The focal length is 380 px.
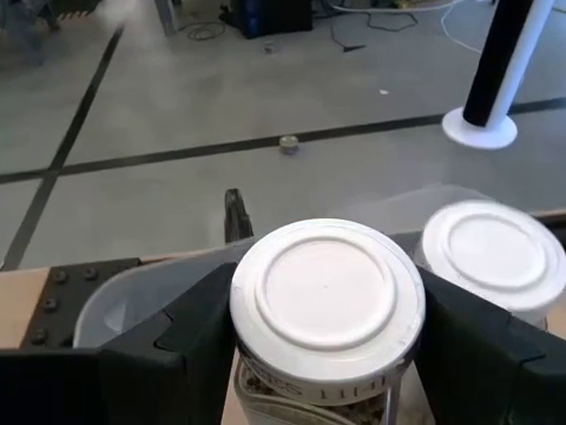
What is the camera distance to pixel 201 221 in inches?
56.65

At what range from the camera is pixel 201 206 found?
58.77 inches

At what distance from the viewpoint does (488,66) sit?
4.749ft

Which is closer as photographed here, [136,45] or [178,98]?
[178,98]

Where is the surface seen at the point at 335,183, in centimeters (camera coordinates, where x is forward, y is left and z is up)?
(151.5, -20.6, 11.4)

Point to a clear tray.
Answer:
(112, 308)

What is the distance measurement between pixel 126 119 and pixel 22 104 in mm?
759

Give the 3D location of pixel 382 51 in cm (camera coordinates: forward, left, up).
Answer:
(219.9, -56.9, 92.2)

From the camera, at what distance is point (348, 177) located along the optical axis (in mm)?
1536

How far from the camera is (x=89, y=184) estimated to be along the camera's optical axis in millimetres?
1643

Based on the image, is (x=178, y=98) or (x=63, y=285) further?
(x=178, y=98)

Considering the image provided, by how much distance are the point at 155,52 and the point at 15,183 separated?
4.097 feet

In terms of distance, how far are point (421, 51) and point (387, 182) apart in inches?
43.66

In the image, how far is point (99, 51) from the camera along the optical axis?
2566 mm

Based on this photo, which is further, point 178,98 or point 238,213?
point 178,98

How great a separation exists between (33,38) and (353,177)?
275.3 cm

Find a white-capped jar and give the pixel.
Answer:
(324, 294)

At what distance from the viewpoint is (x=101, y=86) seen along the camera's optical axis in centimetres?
223.0

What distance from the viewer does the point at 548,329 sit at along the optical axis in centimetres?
21.8
